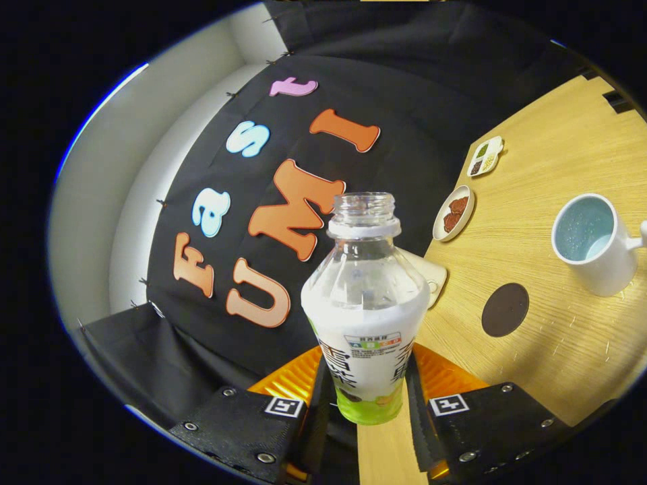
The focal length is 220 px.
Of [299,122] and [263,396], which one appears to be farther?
[299,122]

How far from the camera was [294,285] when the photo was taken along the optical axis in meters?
0.818

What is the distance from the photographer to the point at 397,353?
3.41 inches

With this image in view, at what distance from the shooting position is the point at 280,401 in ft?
0.232

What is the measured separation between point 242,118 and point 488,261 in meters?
1.233

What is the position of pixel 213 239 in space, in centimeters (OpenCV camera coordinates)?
(-49.4, -2.0, 89.8)

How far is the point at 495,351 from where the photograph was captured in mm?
212

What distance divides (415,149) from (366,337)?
87.6 cm

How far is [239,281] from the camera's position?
86.6cm

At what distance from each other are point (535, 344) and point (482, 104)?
1202 mm

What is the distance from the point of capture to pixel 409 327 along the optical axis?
3.17 inches

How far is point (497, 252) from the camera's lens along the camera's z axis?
0.328 meters

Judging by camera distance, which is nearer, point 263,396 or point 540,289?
point 263,396

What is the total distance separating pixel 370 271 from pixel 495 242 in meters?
0.409

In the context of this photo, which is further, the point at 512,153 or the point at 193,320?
the point at 193,320

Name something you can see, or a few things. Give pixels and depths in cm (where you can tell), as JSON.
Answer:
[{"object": "dark coaster", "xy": [505, 309], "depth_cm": 24.2}, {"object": "uncapped bottle", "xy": [364, 303], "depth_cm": 8.0}, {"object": "wooden table", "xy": [558, 350]}, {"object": "white cup", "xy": [595, 242]}]

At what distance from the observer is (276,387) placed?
0.290ft

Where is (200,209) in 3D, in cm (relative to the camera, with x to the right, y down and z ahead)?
(-59.3, -18.2, 92.4)
